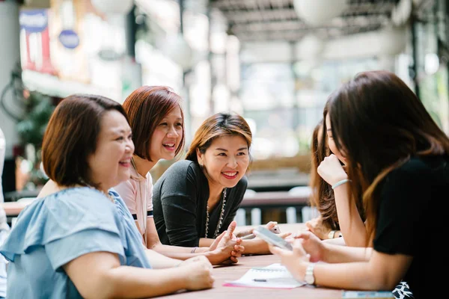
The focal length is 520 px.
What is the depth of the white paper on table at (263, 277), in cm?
161.3
